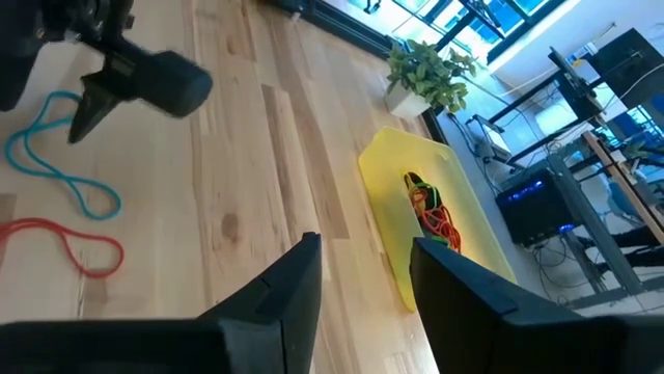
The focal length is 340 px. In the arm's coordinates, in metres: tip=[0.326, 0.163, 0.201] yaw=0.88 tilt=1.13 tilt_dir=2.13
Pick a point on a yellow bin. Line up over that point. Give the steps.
Yellow bin: at (399, 152)
Where the gripper would land: (190, 360)
Gap right in the image ≈ 0.230 m
Gap up in the image ≈ 0.323 m
Image right, in the arm's axes = (cos(yaw), sin(yaw)) = (cos(0.88), sin(0.88)) = (0.637, 0.771)
Image up, in the arm's axes = (-sin(yaw), cos(yaw)) = (-0.771, 0.637)
Move = gap right × image right + gap up × image up = 0.230 × (0.637, 0.771) + 0.323 × (-0.771, 0.637) = (-0.103, 0.383) m
Goal = tip + move = (0.326, 0.163) + (-0.103, 0.383) = (0.223, 0.546) m
Distance to move = √((-0.103)² + 0.383²) = 0.397 m
Already lined up (within 0.02 m)? 0.397 ≥ 0.02, so no
